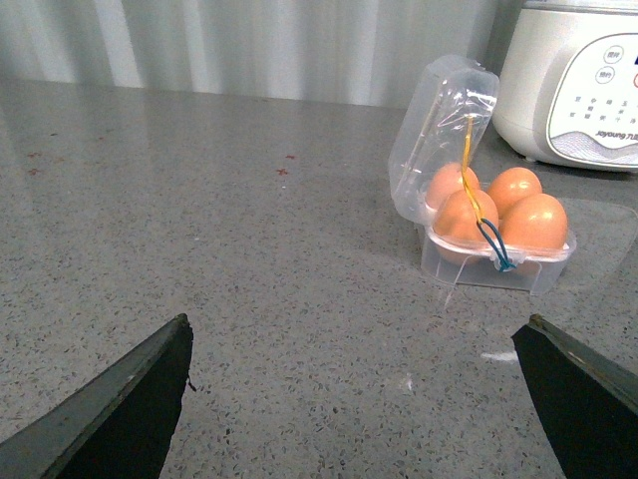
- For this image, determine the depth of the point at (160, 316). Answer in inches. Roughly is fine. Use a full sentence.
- From the lens, the point at (160, 316) is about 9 inches away.
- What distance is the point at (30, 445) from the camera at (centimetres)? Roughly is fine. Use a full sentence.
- The point at (30, 445) has a depth from the camera of 6 centimetres.
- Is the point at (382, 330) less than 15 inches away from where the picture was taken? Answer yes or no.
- yes
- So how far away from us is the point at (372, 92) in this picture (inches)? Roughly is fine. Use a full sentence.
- The camera is separated from the point at (372, 92) by 28 inches.
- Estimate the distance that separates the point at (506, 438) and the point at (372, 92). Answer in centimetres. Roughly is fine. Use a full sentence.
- The vector from the point at (506, 438) to the point at (372, 92) has a length of 65 centimetres.
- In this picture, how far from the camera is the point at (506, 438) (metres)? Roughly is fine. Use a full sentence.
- The distance from the camera to the point at (506, 438) is 0.18 metres.
